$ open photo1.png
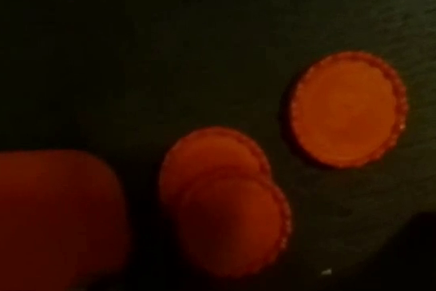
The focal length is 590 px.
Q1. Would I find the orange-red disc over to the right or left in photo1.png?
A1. Right.

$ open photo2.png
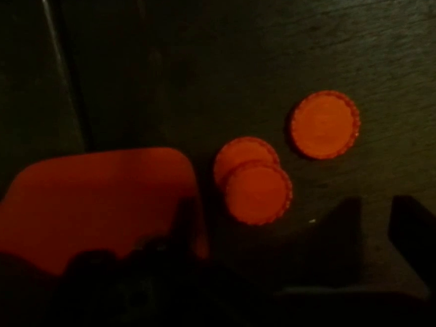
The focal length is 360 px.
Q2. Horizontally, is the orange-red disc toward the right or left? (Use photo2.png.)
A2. Right.

